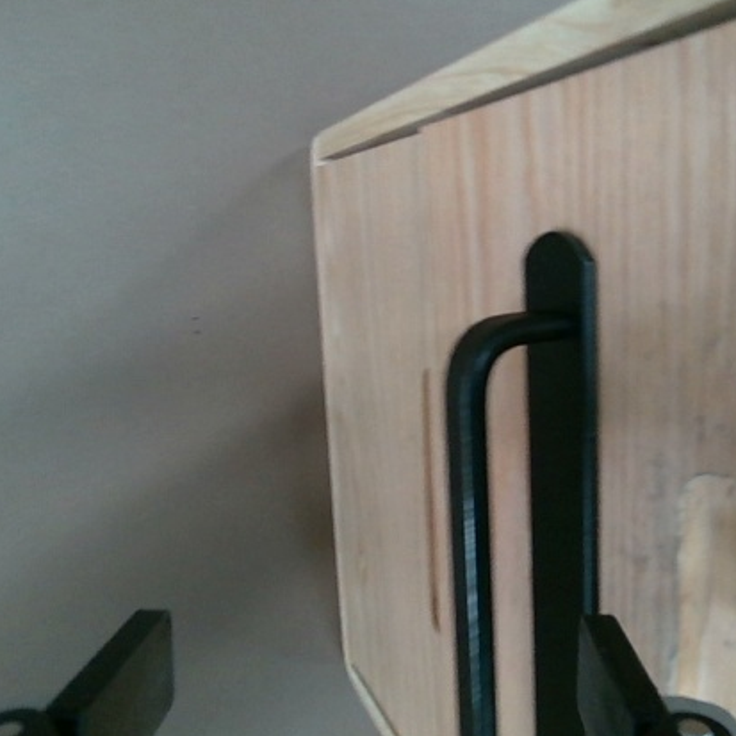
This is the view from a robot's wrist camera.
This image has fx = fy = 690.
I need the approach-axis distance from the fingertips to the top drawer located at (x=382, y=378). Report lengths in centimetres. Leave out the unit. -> 16.0
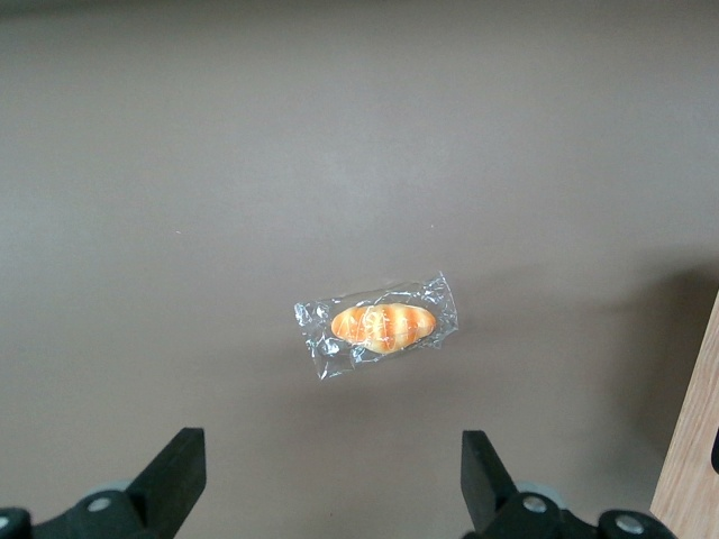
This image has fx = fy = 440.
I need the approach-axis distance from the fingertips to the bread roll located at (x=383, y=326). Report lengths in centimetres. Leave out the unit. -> 38.0
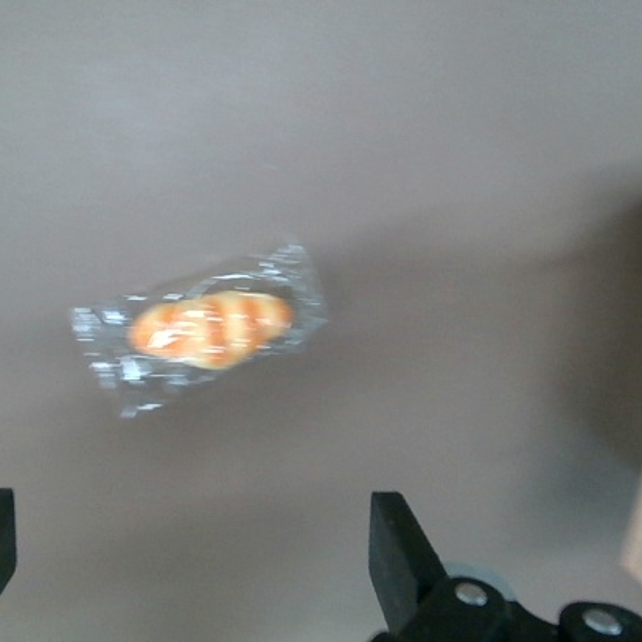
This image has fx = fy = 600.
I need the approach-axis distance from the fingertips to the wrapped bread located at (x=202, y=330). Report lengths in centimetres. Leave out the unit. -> 33.1
